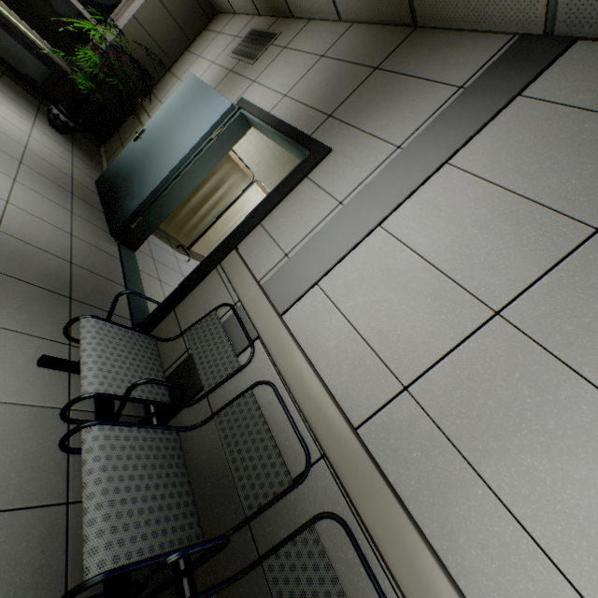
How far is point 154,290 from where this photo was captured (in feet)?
11.2

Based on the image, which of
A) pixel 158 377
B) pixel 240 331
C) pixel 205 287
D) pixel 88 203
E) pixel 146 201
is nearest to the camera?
pixel 158 377

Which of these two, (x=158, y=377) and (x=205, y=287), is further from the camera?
(x=205, y=287)

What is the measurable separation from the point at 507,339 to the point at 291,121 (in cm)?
245

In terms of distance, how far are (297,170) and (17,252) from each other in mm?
2166

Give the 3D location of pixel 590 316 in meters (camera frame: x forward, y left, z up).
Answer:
(1.08, -1.05, -0.06)

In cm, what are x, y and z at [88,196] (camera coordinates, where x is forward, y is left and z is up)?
(383, 270, 131)

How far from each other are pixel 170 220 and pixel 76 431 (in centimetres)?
398

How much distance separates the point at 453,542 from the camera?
40.3 inches

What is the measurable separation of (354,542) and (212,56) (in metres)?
5.95

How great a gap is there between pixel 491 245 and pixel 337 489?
127 cm

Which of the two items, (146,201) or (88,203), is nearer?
(146,201)

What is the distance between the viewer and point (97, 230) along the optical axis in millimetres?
3387

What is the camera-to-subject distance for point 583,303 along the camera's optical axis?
3.61 feet

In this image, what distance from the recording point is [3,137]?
3248 mm

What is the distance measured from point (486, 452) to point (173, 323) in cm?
212

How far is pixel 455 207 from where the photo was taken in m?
1.51

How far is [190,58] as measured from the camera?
516cm

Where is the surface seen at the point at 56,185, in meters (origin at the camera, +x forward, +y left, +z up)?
(3.40, 2.76, 1.29)

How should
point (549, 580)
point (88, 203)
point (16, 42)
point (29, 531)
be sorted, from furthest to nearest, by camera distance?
point (16, 42) → point (88, 203) → point (29, 531) → point (549, 580)

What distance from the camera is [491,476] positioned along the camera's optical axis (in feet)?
3.42

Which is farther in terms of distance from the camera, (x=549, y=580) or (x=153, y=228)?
(x=153, y=228)

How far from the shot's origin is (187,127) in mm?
3506
